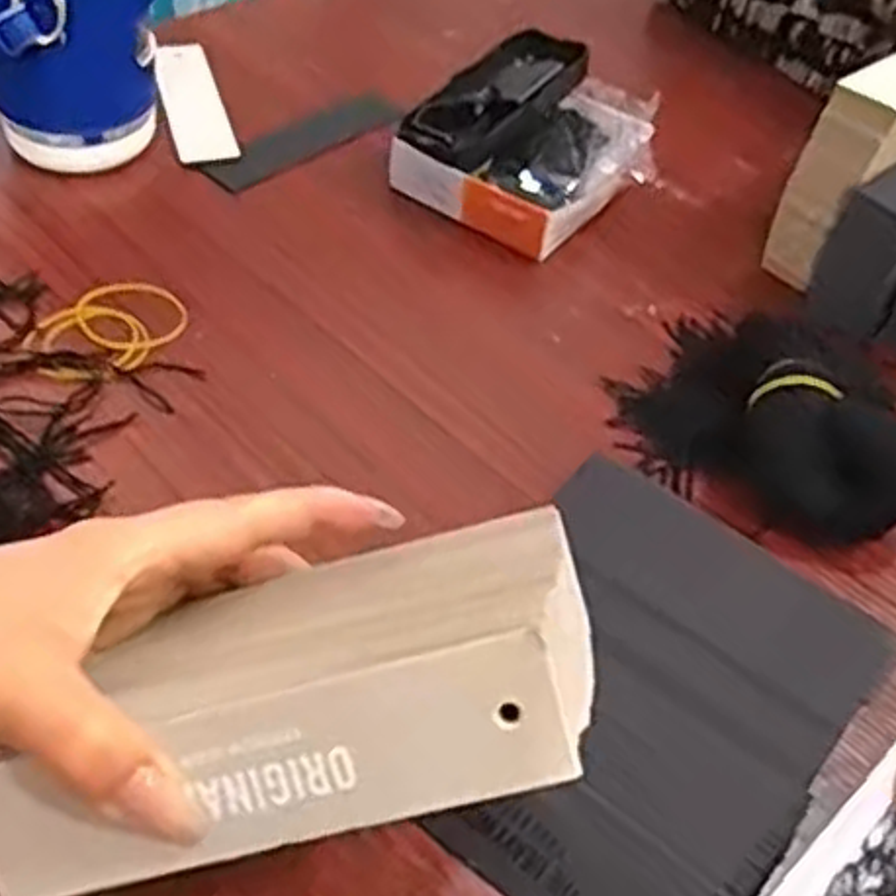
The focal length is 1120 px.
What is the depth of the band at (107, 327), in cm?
50.0
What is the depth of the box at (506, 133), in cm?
58.7
